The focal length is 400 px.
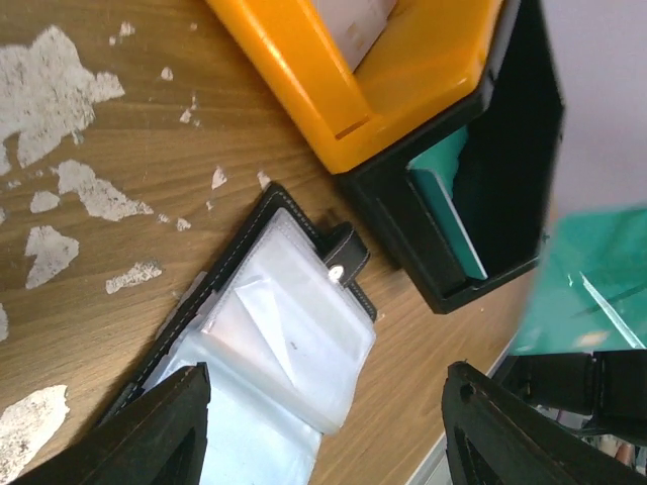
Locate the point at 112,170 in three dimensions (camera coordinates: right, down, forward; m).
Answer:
(-0.070, -0.025, 0.131)

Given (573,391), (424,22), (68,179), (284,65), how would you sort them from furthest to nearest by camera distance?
(573,391) → (424,22) → (284,65) → (68,179)

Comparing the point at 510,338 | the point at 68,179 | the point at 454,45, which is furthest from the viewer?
the point at 510,338

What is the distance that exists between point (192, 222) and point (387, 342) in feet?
0.49

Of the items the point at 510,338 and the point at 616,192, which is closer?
the point at 510,338

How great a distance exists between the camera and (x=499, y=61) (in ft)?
0.58

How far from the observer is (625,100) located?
1.795 feet

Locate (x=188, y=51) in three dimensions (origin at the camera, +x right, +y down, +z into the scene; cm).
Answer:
(-5.2, -7.6, 15.2)

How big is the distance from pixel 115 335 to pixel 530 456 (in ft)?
0.40

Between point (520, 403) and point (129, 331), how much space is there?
119 millimetres

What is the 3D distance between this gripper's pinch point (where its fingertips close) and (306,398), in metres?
0.09

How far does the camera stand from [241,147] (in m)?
0.17

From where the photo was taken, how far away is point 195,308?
0.15 m

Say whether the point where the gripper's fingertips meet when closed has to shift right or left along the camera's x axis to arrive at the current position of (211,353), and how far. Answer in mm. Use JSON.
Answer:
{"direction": "left", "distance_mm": 42}

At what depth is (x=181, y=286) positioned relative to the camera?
148 millimetres

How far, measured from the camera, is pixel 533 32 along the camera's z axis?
0.842 ft

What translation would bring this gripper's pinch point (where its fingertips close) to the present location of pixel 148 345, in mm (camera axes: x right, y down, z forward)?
(-62, 0, 43)

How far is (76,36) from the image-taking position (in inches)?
4.86

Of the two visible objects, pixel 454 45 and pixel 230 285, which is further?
pixel 454 45

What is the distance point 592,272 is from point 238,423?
13.3 centimetres

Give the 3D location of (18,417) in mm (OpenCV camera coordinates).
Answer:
(-86, 48, 111)

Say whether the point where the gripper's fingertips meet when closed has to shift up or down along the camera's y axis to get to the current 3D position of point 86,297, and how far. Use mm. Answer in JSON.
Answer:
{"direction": "up", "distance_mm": 18}

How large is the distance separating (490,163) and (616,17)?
17.42 inches

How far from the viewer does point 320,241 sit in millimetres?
197

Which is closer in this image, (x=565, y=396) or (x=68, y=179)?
(x=68, y=179)

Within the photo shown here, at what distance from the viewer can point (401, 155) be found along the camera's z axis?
16.8 cm

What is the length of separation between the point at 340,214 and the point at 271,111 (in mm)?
66
